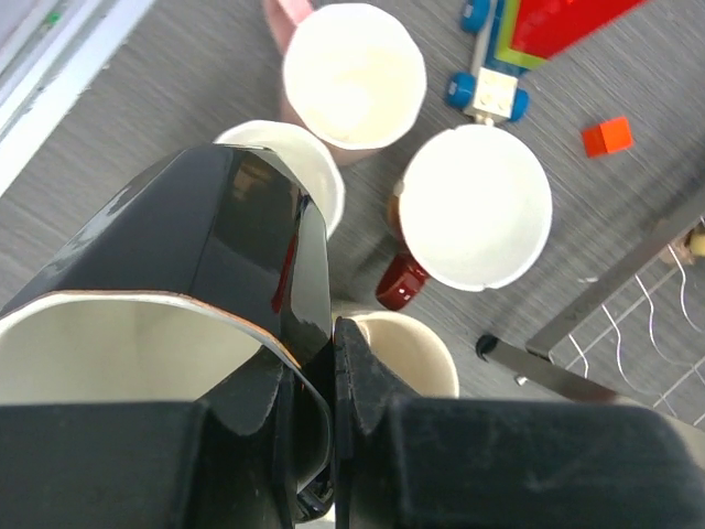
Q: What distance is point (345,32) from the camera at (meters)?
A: 0.272 meters.
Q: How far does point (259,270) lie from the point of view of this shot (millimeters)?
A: 113 millimeters.
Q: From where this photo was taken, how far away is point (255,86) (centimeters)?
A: 37.0 centimeters.
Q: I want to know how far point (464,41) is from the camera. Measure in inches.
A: 15.9 inches.
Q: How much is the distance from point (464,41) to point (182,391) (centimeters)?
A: 37.2 centimeters.
